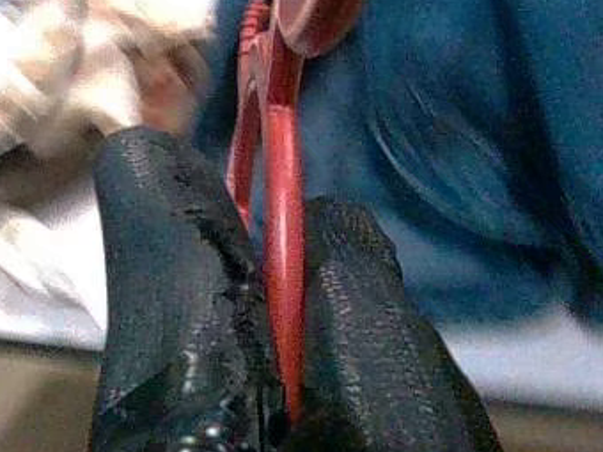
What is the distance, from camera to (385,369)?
2.52 inches

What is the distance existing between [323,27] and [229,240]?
0.023 meters

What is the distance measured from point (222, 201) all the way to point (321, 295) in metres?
0.015

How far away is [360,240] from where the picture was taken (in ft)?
0.261

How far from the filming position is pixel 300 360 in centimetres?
6.9

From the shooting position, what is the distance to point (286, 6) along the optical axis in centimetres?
7.3

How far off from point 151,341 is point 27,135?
0.409 metres

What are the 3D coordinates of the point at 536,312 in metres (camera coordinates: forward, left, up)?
(0.296, -0.090, -0.033)

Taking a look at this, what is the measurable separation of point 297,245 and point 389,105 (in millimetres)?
221

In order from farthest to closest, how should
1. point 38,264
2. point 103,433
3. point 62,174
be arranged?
1. point 62,174
2. point 38,264
3. point 103,433

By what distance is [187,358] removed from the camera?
59 mm

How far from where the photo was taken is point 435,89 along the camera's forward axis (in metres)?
0.283

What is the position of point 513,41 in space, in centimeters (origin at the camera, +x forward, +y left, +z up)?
(26.6, -7.7, 6.8)

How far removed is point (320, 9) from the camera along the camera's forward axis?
2.60 inches

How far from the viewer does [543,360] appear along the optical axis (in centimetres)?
28.6

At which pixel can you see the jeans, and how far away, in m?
(490, 89), 0.276 m

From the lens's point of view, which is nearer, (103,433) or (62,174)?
(103,433)

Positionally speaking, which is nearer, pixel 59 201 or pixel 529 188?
pixel 529 188
